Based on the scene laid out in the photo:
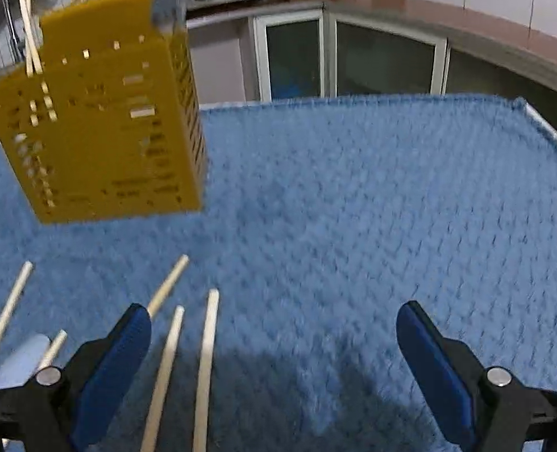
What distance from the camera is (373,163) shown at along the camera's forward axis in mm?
290

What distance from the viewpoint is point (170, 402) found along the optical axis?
0.15 metres

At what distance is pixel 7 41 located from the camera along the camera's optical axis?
96.6 centimetres

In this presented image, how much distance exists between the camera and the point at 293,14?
1.09 metres

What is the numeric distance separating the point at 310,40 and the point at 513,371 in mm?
1308

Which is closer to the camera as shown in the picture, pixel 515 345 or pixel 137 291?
pixel 515 345

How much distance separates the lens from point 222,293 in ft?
0.66

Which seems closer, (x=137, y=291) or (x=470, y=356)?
(x=470, y=356)

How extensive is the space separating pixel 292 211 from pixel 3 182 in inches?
13.18

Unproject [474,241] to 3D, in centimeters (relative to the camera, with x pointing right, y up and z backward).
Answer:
(13.7, -1.2, -21.8)

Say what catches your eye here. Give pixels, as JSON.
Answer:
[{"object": "kitchen counter", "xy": [470, 22]}]

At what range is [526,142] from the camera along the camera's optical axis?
1.026ft

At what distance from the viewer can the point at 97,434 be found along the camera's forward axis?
65 millimetres

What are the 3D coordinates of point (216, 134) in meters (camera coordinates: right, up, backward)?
(-0.063, 0.093, -0.343)

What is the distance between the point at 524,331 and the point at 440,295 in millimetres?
60

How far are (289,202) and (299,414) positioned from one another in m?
0.15

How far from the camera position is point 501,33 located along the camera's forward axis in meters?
0.75

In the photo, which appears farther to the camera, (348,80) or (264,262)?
(348,80)
